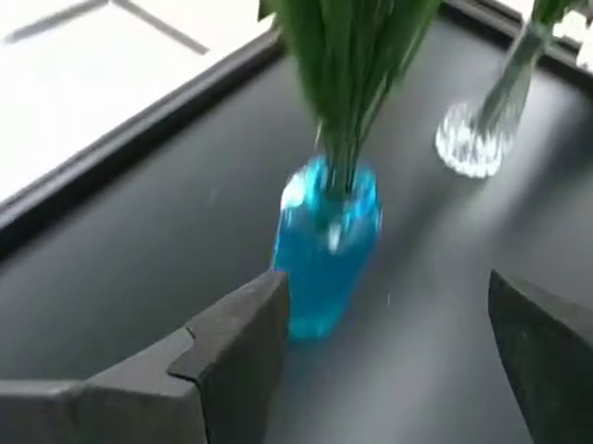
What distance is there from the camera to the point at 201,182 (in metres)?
0.373

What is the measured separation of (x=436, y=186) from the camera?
398mm

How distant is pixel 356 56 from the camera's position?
134 mm

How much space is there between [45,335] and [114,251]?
6.6cm

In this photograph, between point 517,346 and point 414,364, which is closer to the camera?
point 517,346

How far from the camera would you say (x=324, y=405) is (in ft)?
0.940

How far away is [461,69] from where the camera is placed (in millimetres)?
502

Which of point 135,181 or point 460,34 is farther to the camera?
point 460,34

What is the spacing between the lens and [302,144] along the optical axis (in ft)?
1.342

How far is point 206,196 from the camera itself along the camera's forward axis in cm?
36.5

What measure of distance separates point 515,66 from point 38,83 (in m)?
1.649

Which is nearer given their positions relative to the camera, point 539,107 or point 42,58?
point 539,107

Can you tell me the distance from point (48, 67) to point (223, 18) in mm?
688

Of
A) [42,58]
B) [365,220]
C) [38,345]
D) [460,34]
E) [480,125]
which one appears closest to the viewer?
[365,220]

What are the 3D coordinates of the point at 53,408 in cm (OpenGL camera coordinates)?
(-1.8, -1.4, -3.7)

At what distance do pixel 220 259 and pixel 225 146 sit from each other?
0.362 feet

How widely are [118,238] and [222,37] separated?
5.584 ft

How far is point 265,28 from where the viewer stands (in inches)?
18.83

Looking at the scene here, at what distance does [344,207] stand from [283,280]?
11.8 centimetres

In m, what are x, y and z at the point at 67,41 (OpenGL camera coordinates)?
(-0.817, 0.654, -1.730)

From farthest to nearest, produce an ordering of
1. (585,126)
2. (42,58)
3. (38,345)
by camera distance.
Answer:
(42,58)
(585,126)
(38,345)

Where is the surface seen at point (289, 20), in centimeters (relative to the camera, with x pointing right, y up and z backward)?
(-0.2, 5.6, -12.5)

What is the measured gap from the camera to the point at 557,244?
0.377 meters
